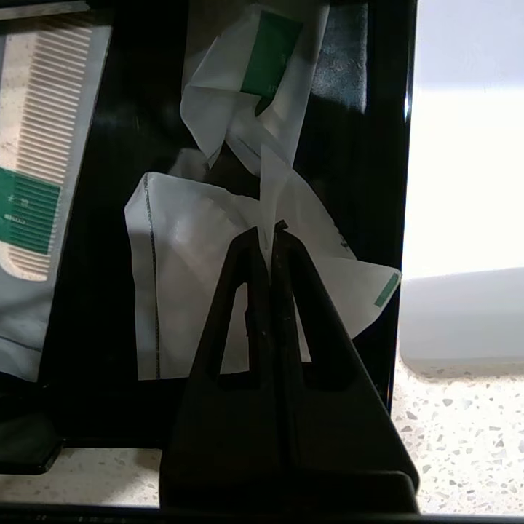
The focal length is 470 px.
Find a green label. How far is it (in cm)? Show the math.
Location: (20, 197)
Edge pixels: (7, 242), (28, 176)
Size in pixels = √((28 - 7)² + (242 - 176)²) = 69 px
True size ≈ 2.8 cm
Depth = focal length · true size / size in pixels = 470 · 2.8 / 69 = 19.1 cm
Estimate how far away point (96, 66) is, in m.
0.161
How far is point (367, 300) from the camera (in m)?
0.150
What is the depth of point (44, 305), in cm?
19.4
